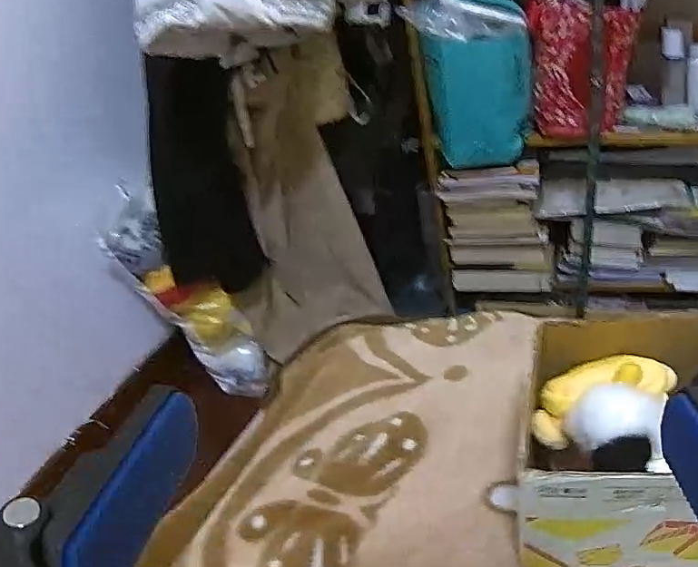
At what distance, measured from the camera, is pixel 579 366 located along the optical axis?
378mm

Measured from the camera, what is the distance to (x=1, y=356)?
0.91 metres

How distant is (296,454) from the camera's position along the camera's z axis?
0.48m

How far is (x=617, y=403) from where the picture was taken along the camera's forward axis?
27.2cm

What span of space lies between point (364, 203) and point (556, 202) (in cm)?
40.6

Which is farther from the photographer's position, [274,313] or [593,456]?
[274,313]

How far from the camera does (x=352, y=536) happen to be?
1.267ft

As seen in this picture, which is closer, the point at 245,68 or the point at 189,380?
the point at 245,68

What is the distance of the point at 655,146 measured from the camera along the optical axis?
3.046 feet

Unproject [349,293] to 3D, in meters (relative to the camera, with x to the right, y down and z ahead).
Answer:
(0.002, 0.021, 1.166)

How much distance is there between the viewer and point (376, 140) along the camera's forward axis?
113.8cm

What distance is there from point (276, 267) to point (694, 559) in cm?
95.0

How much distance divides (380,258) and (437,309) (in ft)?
0.57

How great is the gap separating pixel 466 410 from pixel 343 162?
2.524 ft

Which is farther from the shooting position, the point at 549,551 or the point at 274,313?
the point at 274,313

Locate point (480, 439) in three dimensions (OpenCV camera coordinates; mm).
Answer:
(103, 128, 432)

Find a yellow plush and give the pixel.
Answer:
(606, 379)

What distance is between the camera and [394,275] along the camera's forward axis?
123.9cm
